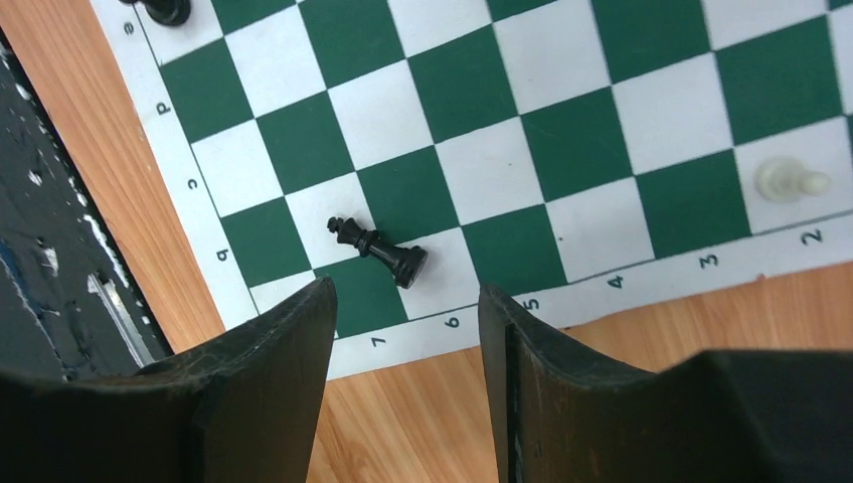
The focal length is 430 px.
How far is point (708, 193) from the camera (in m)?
0.170
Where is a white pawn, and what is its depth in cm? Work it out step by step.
Pixel: (786, 181)
Opposite edges: (793, 158), (793, 201)
Apparent size = 201 - 158 = 43 px
Physical size ≈ 1.6 cm
Distance = focal length * physical size / apparent size = 430 * 1.6 / 43 = 16.0 cm
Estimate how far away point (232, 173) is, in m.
0.203
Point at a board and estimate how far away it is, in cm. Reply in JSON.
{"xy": [543, 135], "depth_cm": 17.6}
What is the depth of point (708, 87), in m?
0.162
